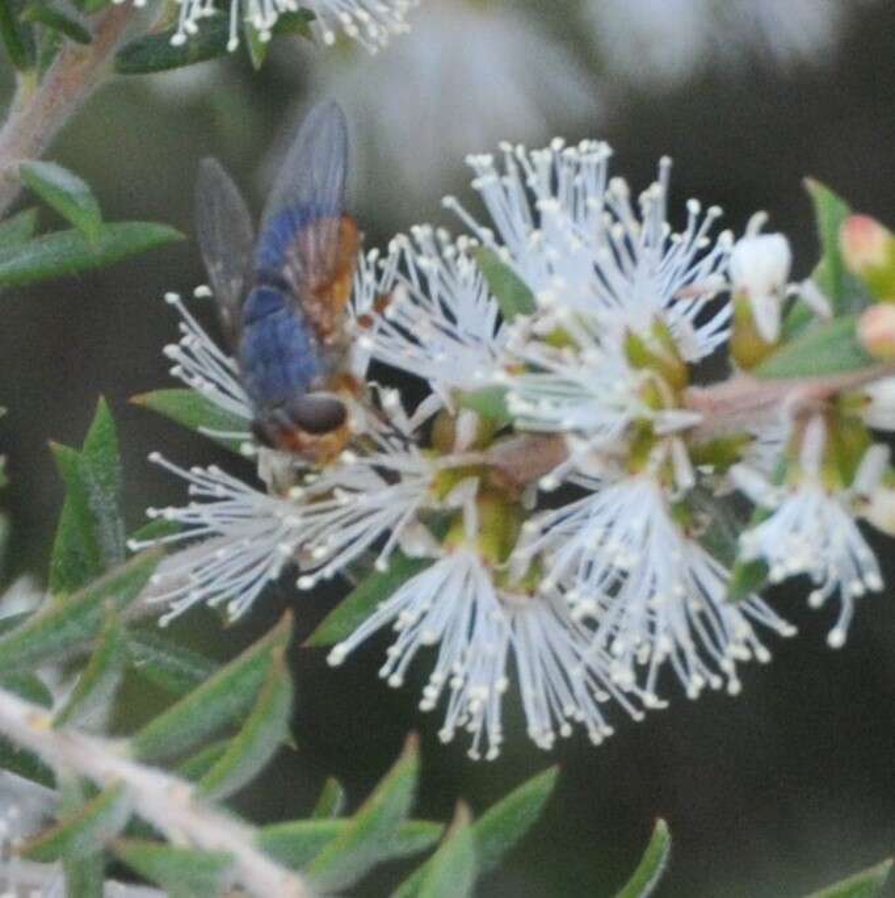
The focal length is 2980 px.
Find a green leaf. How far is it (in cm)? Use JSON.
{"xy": [88, 507], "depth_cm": 12.7}
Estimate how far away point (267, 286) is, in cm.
13.1
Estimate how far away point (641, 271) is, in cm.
12.0
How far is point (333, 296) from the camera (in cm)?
13.0
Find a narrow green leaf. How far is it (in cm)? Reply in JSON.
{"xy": [327, 831], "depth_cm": 10.6}
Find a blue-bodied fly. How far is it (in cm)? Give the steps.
Position in the image: (288, 286)
Opposite edges: (295, 454), (309, 113)
Size in the image = sqrt((309 - 295)^2 + (454 - 113)^2) = 341 px
Physical size: about 1.5 cm
Depth = focal length * physical size / size in the image = 2980 * 1.5 / 341 = 13.1 cm
